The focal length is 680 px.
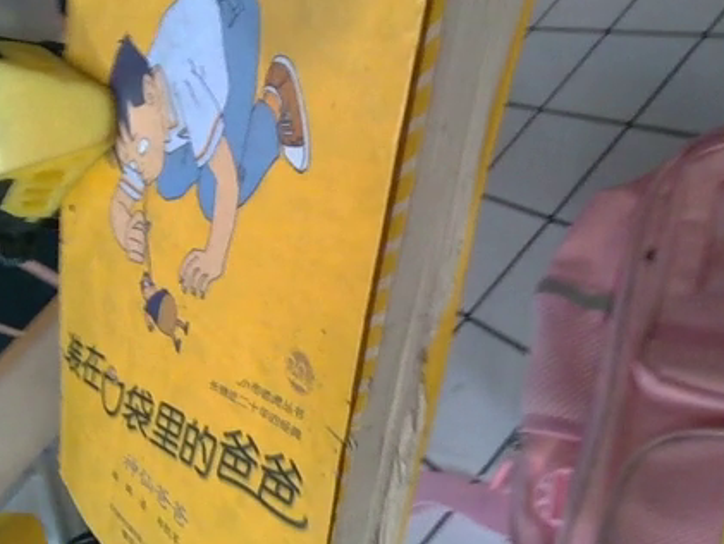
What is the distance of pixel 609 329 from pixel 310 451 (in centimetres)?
26.6

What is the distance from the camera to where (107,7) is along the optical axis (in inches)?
7.40

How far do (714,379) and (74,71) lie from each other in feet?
0.948

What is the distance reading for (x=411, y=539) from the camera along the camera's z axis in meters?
0.420

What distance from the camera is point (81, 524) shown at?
64.1 cm

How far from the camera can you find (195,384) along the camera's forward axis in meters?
0.175

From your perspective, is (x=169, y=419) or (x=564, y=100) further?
(x=564, y=100)

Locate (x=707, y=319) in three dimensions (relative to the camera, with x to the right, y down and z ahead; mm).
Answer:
(171, 24, 333)

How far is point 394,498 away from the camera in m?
0.153

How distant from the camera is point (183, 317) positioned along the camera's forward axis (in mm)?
176

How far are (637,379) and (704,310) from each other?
0.159ft

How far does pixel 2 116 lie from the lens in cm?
19.0

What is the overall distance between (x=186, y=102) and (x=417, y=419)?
0.302 ft

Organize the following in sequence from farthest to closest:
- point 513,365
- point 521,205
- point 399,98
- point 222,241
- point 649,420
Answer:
1. point 521,205
2. point 513,365
3. point 649,420
4. point 222,241
5. point 399,98

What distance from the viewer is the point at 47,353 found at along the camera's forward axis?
74.3 cm

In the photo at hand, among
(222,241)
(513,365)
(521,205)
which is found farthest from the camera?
(521,205)

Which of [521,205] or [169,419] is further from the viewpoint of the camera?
[521,205]

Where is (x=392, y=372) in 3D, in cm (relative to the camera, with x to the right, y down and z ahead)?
(0.6, 2.1, 13.8)

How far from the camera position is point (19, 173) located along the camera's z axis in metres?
0.195

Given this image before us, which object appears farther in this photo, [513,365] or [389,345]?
[513,365]

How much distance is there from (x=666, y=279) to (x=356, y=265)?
285 millimetres

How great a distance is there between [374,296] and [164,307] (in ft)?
0.253

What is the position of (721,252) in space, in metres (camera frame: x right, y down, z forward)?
(0.188, -0.010, 0.353)
